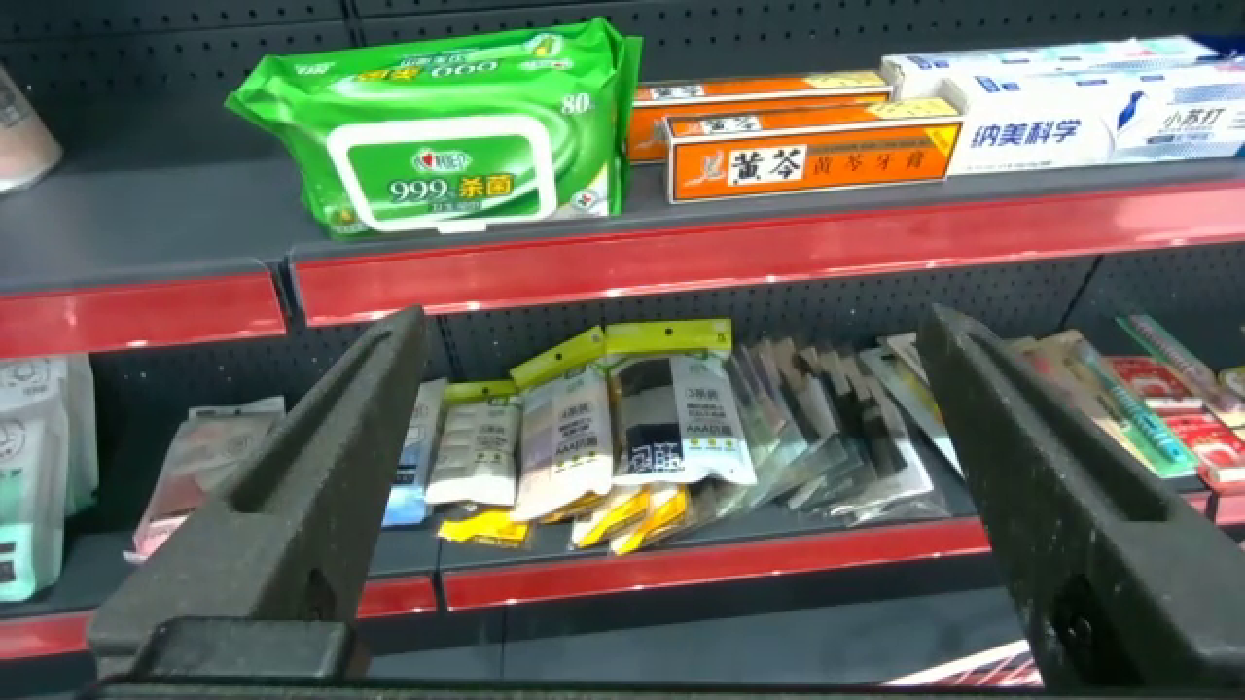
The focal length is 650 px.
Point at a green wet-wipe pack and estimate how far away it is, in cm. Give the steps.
Location: (452, 135)
Edges: (290, 153), (629, 113)
Size in the image = √((629 − 290)² + (153 − 113)²) = 341 px
Actual size ≈ 18.7 cm
Depth = focal length × actual size ÷ size in the image = 650 × 18.7 ÷ 341 = 35.6 cm
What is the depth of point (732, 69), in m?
0.592
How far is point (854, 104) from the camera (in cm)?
41.9
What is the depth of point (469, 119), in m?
0.333
